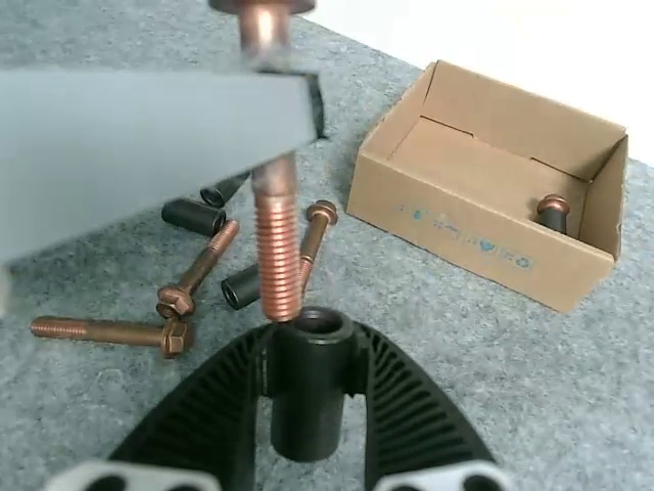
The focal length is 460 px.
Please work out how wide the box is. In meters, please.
Approximately 0.159 m.

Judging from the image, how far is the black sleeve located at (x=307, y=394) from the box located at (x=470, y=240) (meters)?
Approximately 0.190 m.

